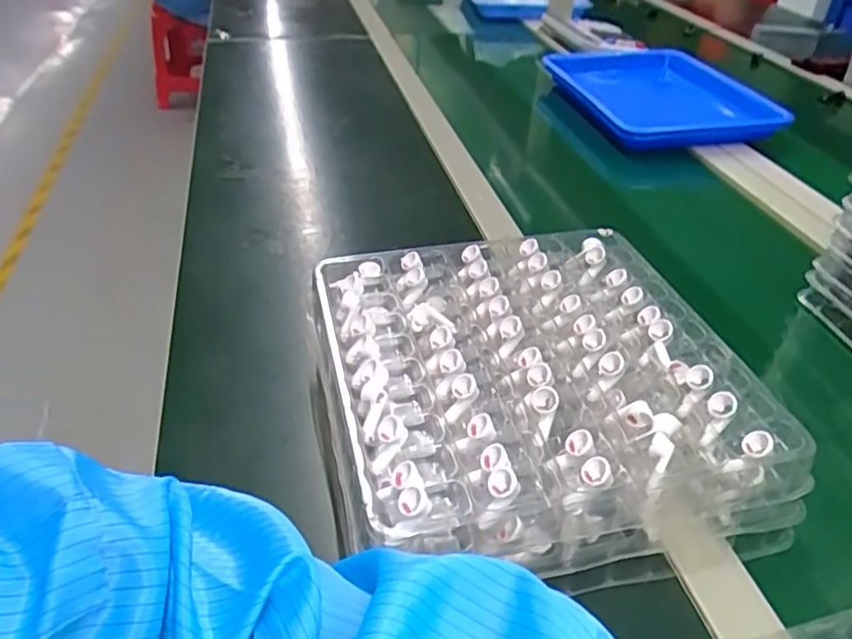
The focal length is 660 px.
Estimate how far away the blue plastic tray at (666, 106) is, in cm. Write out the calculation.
Edge pixels: (542, 59), (792, 122)
Real size: about 41.1 cm
Apparent size = sqrt((792 - 542)^2 + (122 - 59)^2) = 258 px
Depth = focal length * real size / apparent size = 660 * 41.1 / 258 = 105.1 cm
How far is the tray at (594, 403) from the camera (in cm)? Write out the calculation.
Edge pixels: (342, 444), (816, 444)
Real size: about 32.0 cm
Apparent size = 816 - 342 = 474 px
Depth = focal length * real size / apparent size = 660 * 32.0 / 474 = 44.6 cm
